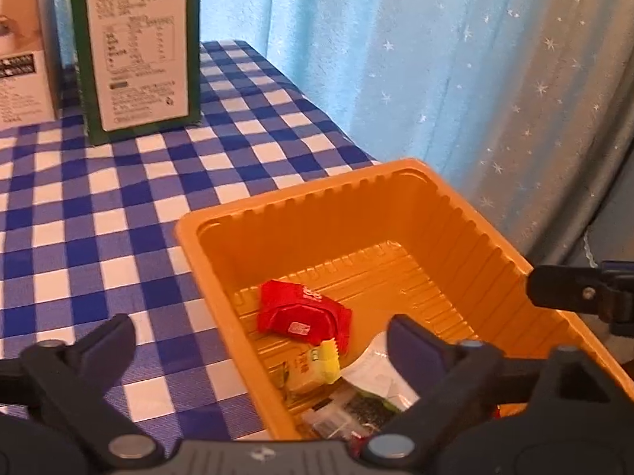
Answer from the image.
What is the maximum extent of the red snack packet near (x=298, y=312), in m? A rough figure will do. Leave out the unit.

0.06

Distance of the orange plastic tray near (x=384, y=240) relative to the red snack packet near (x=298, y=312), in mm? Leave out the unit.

125

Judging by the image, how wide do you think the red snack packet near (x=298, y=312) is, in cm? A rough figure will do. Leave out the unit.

3

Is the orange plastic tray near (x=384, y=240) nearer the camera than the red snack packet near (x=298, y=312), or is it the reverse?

red snack packet

